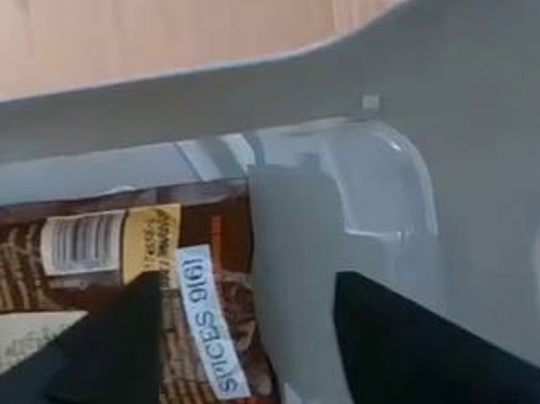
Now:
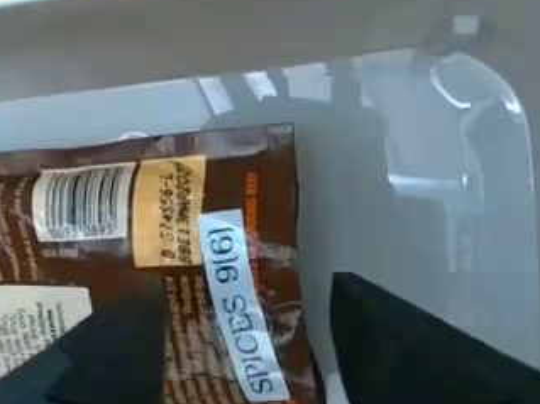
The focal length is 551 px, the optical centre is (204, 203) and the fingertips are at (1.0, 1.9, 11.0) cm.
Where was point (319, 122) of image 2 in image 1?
[268, 176]
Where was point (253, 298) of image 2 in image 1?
[219, 313]
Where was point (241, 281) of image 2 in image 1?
[209, 300]
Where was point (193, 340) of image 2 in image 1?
[172, 350]
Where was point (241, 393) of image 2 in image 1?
[211, 392]
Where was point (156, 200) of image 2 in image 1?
[142, 239]
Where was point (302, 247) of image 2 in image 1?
[256, 273]
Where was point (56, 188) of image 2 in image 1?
[60, 231]
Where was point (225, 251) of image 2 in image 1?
[197, 277]
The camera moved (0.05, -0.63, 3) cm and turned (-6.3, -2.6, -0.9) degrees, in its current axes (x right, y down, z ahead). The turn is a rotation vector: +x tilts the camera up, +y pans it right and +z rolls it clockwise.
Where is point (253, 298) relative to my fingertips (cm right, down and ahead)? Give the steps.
Same point in image 1: (219, 313)
Lens distortion: small
Corrected for the turn = (219, 313) rotated by (6.3, 2.6, 0.9) degrees = (242, 252)
Disparity in y = 252 - 298 = -46 px
Pixels from centre = 252 - 203 = 49 px
Depth = (focal length · move down - pixels from centre · move ahead) / disparity = (551 · (-0.63) - 49 · 3) / (-46) = (-347.13 - 147) / (-46) = -494.13 / (-46) = 10.7 cm
Right of the camera = (x - centre x) · depth / focal length = (253 - 204) · 10.7 / 551 = 1.0 cm
Down from the camera = (y - centre y) · depth / focal length = (298 - 203) · 10.7 / 551 = 1.8 cm
Offset = (right, down, depth) - fingertips = (1.0, 1.8, 10.7) - (1.0, 1.9, 11.0) = (0.0, -0.1, -0.3) cm
Would closing now pinch that exact spot? yes
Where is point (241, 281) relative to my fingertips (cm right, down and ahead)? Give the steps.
Same point in image 1: (209, 300)
Lens distortion: small
Corrected for the turn = (209, 300) rotated by (6.3, 2.6, 0.9) degrees = (233, 239)
Disparity in y = 239 - 281 = -42 px
Pixels from centre = 239 - 203 = 36 px
Depth = (focal length · move down - pixels from centre · move ahead) / disparity = (551 · (-0.63) - 36 · 3) / (-42) = (-347.13 - 108) / (-42) = -455.13 / (-42) = 10.8 cm
Right of the camera = (x - centre x) · depth / focal length = (241 - 204) · 10.8 / 551 = 0.7 cm
Down from the camera = (y - centre y) · depth / focal length = (281 - 203) · 10.8 / 551 = 1.5 cm
Offset = (right, down, depth) - fingertips = (0.7, 1.5, 10.8) - (1.0, 1.9, 11.0) = (-0.3, -0.4, -0.2) cm
Would closing now pinch that exact spot? yes
